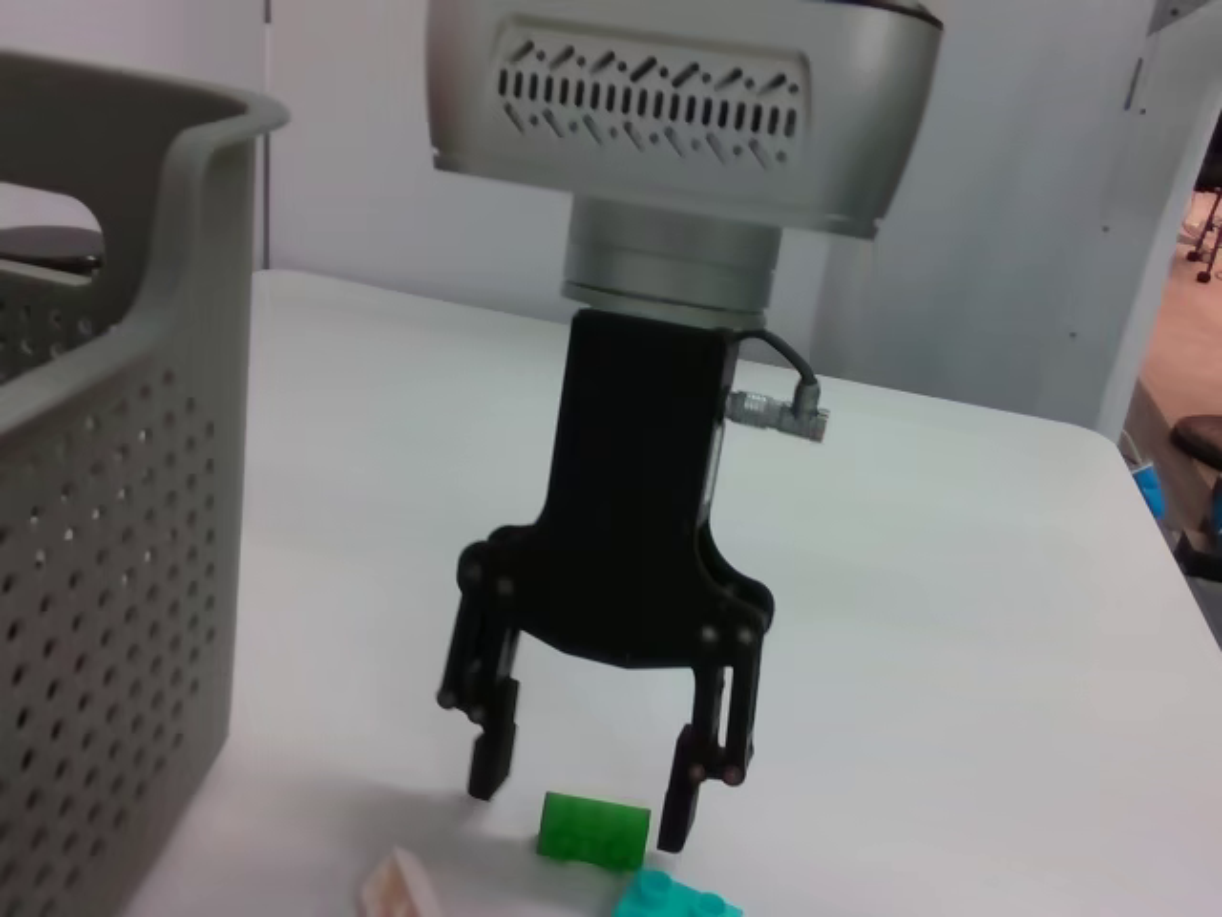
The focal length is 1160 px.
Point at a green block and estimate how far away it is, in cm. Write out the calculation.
Pixel: (596, 831)
Opposite edges: (540, 824), (645, 842)
Apparent span = √((645 - 540)² + (842 - 824)²) = 107 px
Real span ≈ 3.1 cm
Distance from the camera = focal length × real span / apparent span = 1160 × 3.1 / 107 = 33.6 cm
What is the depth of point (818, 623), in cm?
48.0
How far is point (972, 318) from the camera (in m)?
0.81
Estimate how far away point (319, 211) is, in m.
0.83
